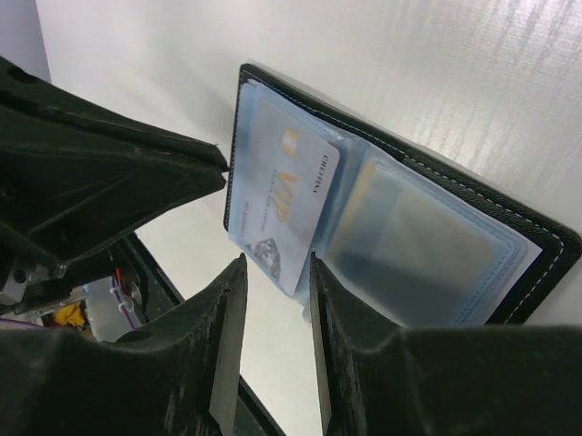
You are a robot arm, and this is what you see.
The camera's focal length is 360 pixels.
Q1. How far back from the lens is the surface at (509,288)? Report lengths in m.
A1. 0.108 meters

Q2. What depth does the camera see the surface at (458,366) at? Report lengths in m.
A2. 0.032 meters

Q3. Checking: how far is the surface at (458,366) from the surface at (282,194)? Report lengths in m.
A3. 0.142 meters

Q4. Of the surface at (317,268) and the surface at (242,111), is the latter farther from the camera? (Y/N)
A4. Y

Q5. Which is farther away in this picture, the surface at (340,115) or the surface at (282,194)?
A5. the surface at (282,194)

